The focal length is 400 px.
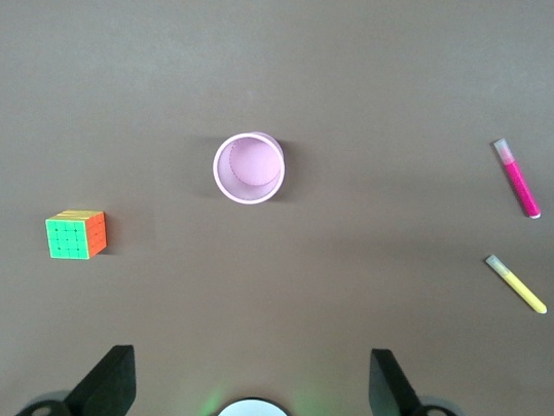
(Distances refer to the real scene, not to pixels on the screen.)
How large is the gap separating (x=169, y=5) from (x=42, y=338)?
58.5 cm

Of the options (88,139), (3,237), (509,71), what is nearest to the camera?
(509,71)

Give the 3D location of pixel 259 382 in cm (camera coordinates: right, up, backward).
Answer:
(-3.1, -30.6, -68.3)

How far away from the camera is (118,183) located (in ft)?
2.013

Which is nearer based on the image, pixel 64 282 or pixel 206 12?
pixel 206 12

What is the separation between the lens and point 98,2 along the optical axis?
0.556 meters

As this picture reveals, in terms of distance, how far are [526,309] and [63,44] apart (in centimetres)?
81.1

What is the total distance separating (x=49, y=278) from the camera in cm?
65.7

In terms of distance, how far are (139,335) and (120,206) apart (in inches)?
8.91

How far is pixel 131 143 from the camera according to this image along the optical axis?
599mm

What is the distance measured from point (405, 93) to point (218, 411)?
2.019 feet

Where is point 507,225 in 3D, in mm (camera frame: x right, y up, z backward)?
(349, -27, -599)

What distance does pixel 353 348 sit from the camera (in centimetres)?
65.9

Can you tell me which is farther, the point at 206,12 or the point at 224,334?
the point at 224,334

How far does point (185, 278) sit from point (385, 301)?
327 millimetres

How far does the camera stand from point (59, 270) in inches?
25.69

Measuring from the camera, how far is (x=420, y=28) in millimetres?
543

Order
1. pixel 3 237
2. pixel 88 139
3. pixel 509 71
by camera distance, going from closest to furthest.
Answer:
pixel 509 71 < pixel 88 139 < pixel 3 237

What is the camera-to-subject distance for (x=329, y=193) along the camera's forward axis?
23.68 inches

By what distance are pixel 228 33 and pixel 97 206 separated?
0.329 metres

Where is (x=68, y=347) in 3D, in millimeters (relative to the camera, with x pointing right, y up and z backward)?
(-367, -246, -686)

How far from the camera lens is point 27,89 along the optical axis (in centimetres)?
58.8

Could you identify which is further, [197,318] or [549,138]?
[197,318]
